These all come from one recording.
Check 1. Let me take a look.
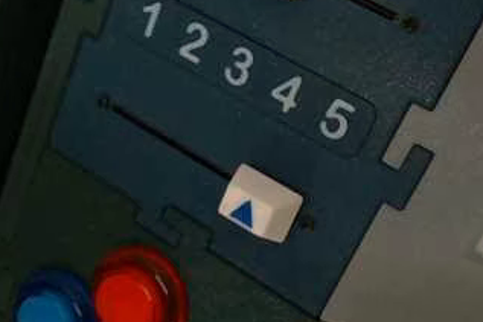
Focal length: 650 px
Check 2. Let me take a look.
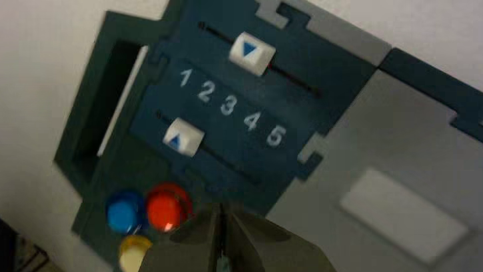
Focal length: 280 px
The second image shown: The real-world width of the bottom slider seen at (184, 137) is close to 20 mm.
